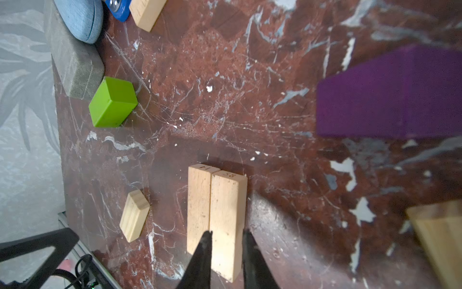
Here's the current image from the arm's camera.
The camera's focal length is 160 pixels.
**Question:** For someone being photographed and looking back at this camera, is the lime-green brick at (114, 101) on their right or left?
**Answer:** right

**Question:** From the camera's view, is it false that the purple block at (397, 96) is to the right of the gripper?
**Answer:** no

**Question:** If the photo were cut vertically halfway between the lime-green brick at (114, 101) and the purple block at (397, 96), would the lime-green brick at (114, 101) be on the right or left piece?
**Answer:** left

